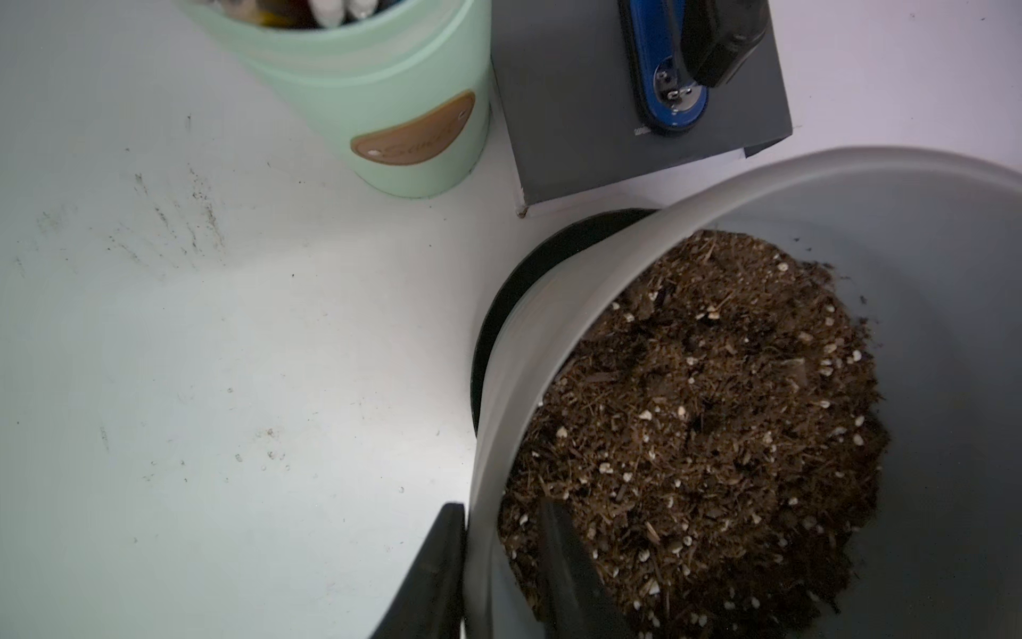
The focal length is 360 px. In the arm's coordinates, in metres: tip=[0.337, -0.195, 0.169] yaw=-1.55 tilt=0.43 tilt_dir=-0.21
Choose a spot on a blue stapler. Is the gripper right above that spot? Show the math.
Blue stapler: pixel (665, 82)
Going straight down, the gripper lands at: (481, 379)
Offset right in the picture ≈ 0.102 m
Offset up in the picture ≈ 0.167 m
Picture right, in the arm's axes = (cos(yaw), sin(yaw)) = (cos(-1.55), sin(-1.55)) = (0.021, -1.000)
Picture up, in the arm's axes = (-sin(yaw), cos(yaw)) = (1.000, 0.021)
Move = offset right · picture right + offset up · picture up = 0.102 · (0.021, -1.000) + 0.167 · (1.000, 0.021) = (0.169, -0.098) m
Goal = tip + move = (0.337, -0.195) + (0.169, -0.098) = (0.506, -0.293) m
Length of the move = √(0.169² + (-0.098)²) = 0.195 m
Lined up (within 0.02 m)? 0.195 ≥ 0.02, so no
